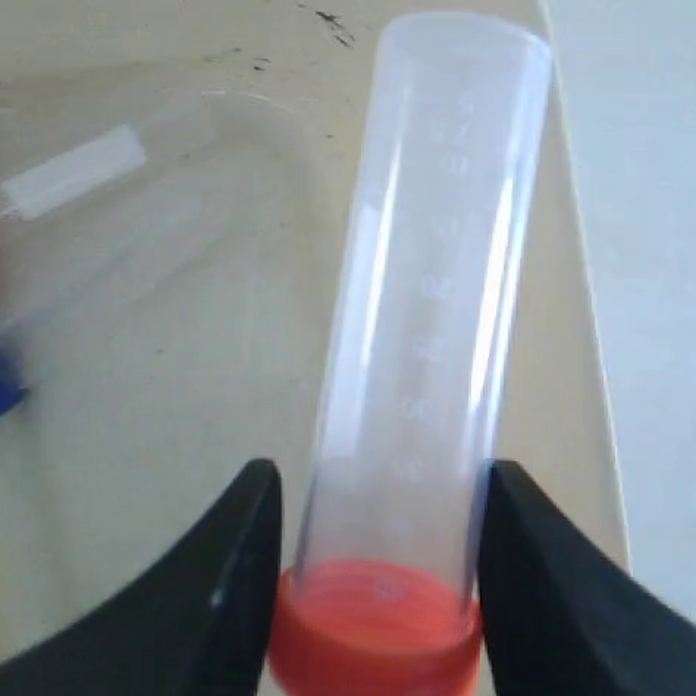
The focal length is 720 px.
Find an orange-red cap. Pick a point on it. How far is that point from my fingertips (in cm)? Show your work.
Where the fingertips would meet: pixel (382, 517), depth: about 12.0 cm
Orange-red cap: pixel (341, 654), depth: about 9.6 cm
Ahead = object depth - fingertip depth = 9.6 - 12.0 = -2.4 cm
Right of the fingertips: about -0.5 cm
Down from the fingertips: about 1.2 cm
Straight-line distance = sqrt(ahead^2 + right^2 + down^2) = sqrt((-2.4)^2 + (-0.5)^2 + 1.2^2) = 2.7 cm
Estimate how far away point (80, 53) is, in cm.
23.8
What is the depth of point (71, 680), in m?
0.061
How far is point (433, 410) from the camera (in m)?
0.120
